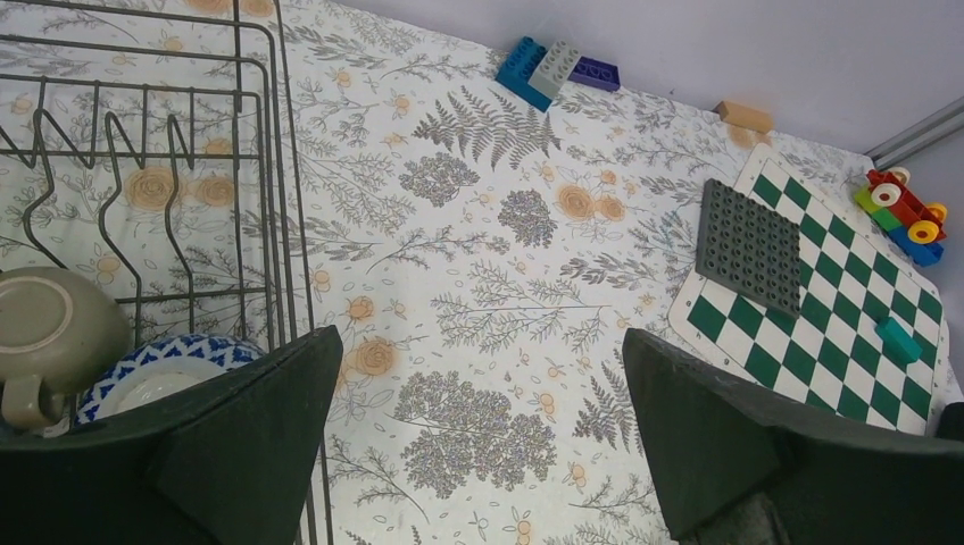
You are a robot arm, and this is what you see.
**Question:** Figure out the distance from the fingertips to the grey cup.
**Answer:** 233 mm

